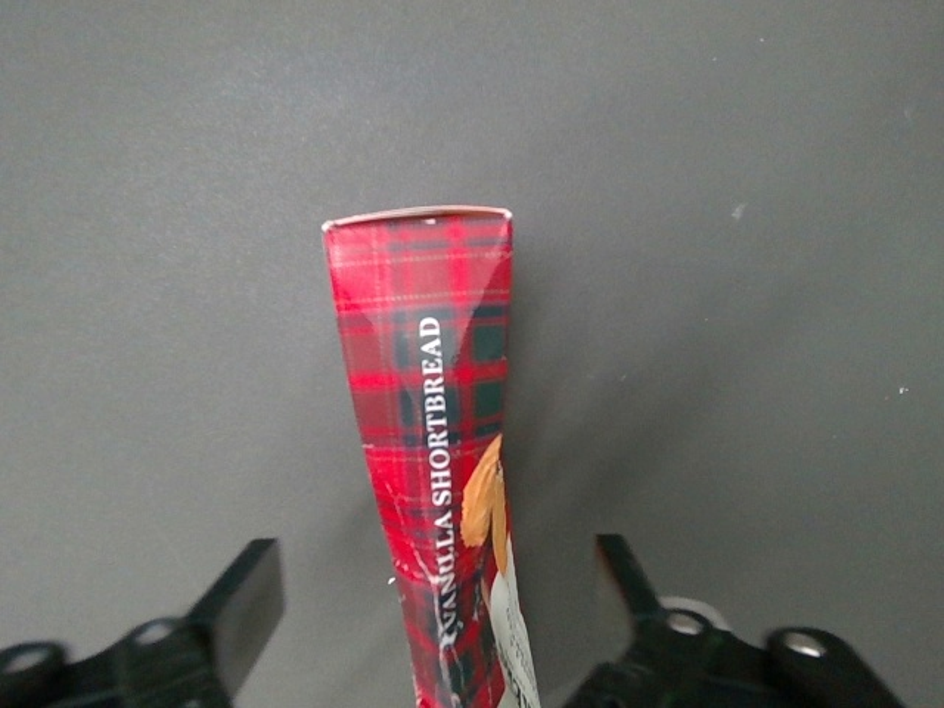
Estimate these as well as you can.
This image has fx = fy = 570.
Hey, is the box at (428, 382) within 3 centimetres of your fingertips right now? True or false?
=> False
